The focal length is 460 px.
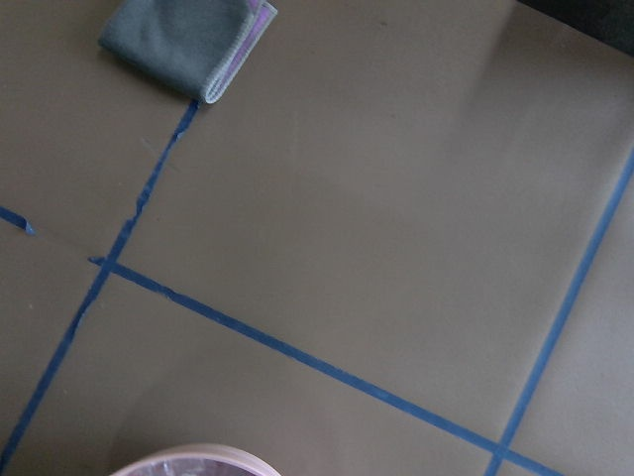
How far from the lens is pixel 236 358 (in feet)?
1.38

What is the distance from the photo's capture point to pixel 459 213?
43.6 cm

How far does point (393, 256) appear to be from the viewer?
43.2cm

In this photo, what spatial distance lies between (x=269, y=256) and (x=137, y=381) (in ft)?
0.54

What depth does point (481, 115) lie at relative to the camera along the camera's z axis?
0.44 metres

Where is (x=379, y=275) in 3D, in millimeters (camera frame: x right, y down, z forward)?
(58, 36, 430)

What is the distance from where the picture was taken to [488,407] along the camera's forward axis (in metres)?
0.42

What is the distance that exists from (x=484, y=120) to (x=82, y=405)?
0.46m

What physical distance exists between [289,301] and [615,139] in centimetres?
35.2

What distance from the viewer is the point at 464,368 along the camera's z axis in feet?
1.40

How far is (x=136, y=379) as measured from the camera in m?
0.42

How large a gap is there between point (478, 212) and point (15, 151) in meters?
0.44

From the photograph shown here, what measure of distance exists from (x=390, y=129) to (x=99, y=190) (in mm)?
281

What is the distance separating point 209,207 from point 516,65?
1.073 ft

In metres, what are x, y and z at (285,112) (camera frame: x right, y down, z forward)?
(-0.031, -0.118, 0.438)

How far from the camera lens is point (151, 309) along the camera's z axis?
16.66 inches

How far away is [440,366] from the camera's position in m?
0.43

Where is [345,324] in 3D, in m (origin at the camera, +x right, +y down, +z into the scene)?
(0.025, 0.082, 0.427)
